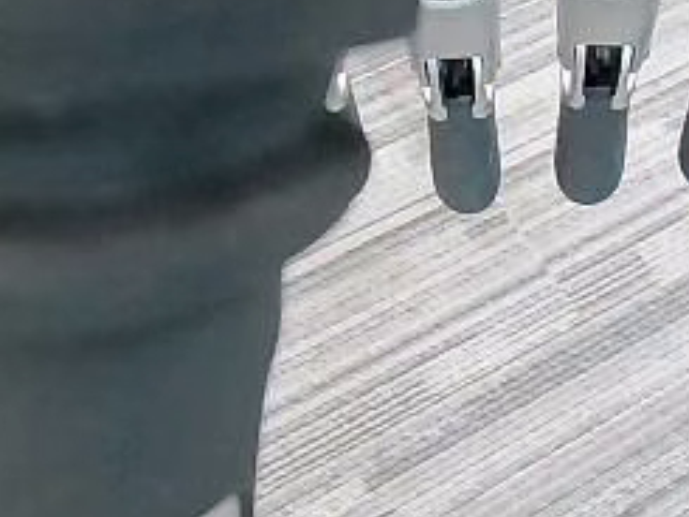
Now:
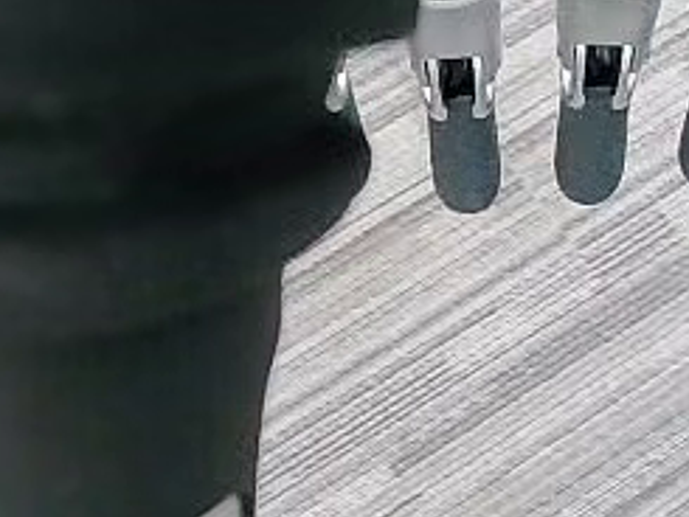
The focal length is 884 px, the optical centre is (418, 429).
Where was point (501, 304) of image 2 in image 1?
[482, 330]
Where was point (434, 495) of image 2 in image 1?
[407, 512]
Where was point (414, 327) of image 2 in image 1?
[394, 344]
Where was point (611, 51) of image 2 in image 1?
on the gripper
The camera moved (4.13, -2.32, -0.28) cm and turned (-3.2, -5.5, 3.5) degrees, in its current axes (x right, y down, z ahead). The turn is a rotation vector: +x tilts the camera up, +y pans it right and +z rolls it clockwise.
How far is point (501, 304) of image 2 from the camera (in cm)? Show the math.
Same point in image 1: (482, 330)
Lens distortion: small
With the camera's turn undone = (482, 330) rotated by (3.2, 5.5, -3.5) degrees = (561, 272)
Disparity in x = 561 - 501 = 60 px
Pixels from centre = 561 - 418 = 143 px
Depth = (focal length · move right - pixels from centre · move ahead) / disparity = (884 · 4.13 - 143 · (-0.28)) / 60 = (3650.92 - (-40.04)) / 60 = 3690.96 / 60 = 61.5 cm
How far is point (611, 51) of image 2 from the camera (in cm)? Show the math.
Same point in image 1: it moves with the camera, so can't triangulate
Estimated depth ≈ 15.8 cm
